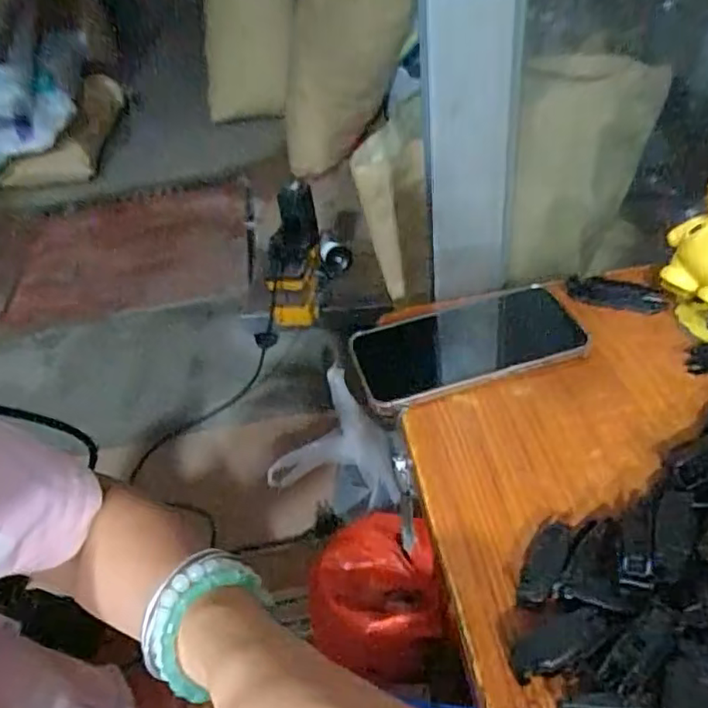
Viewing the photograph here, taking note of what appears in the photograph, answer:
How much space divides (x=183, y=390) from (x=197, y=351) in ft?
0.358

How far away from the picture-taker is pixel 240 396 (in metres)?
1.341

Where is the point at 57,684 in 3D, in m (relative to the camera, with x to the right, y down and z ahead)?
(-0.183, 0.204, 0.370)

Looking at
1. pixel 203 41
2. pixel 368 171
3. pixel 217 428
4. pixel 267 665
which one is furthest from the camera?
pixel 203 41

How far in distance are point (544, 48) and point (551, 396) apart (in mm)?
453

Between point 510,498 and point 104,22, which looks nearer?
point 510,498

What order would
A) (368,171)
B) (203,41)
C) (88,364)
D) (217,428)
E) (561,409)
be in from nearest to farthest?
(561,409) → (368,171) → (217,428) → (88,364) → (203,41)

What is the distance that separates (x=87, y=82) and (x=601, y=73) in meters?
1.886

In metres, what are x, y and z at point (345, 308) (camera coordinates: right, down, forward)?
(-0.017, -0.094, 1.248)

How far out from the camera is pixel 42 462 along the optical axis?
307 millimetres

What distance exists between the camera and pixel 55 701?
0.359 meters

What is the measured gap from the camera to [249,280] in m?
1.666

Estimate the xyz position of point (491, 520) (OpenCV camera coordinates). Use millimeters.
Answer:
(81, 98, 354)

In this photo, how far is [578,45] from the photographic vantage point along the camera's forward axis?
2.217 feet

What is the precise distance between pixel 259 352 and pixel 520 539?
1116 millimetres

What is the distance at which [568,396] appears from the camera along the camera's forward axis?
1.348ft

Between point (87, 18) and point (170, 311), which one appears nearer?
point (170, 311)

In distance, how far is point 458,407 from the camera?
1.387 feet

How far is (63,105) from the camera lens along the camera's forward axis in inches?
75.11

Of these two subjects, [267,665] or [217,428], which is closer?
[267,665]

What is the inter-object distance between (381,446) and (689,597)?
721 millimetres

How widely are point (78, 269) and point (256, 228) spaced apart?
515 millimetres

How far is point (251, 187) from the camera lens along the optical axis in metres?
1.881
